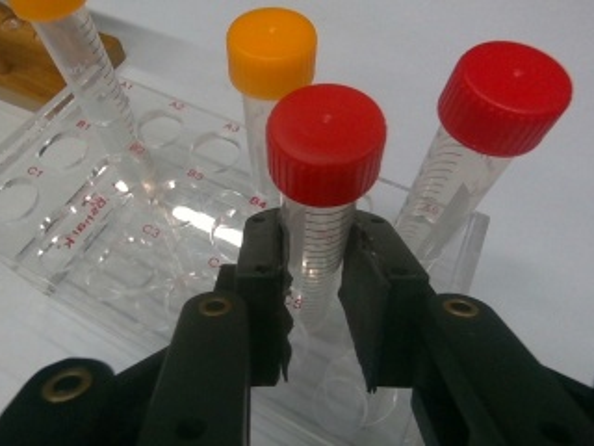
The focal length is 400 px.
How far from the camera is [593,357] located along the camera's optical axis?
0.583 feet

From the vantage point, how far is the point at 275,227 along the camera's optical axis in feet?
0.30

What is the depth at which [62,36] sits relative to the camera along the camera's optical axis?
0.11 meters

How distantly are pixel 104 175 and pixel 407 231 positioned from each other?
0.10m

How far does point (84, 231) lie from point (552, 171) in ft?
0.77

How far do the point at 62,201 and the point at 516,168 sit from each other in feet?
0.74

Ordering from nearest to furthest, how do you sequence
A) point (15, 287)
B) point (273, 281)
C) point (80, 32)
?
point (273, 281)
point (80, 32)
point (15, 287)

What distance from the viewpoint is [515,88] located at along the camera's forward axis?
0.07m

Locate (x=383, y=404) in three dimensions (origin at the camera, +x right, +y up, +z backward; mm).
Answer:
(33, -70, -158)

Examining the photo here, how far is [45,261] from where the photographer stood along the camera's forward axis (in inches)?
4.61

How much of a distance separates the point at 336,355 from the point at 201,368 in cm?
11.9

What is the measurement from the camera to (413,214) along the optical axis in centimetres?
9.5

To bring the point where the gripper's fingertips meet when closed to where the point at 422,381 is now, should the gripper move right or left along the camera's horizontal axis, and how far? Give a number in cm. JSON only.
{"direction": "right", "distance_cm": 2.1}

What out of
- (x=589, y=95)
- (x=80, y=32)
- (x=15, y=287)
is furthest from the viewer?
(x=589, y=95)

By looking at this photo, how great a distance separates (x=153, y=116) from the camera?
0.480 ft

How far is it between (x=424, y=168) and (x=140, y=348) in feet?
0.45

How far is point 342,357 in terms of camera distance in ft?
0.54

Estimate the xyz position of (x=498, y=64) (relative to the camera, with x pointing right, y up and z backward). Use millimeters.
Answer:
(37, 30, -77)

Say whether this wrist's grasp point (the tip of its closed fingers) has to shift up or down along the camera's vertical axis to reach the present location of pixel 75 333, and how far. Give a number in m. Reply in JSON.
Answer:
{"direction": "down", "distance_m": 0.042}

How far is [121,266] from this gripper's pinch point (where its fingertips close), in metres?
0.06

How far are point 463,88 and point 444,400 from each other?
55 millimetres

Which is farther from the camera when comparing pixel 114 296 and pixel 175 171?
pixel 175 171

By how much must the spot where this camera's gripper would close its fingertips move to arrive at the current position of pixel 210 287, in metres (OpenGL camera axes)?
(-0.027, -0.012, -0.002)

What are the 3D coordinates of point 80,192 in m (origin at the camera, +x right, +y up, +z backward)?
(-0.071, 0.010, -0.129)

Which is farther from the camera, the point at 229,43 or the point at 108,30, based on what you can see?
the point at 108,30

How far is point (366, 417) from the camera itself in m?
0.16

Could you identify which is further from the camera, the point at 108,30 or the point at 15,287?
the point at 108,30
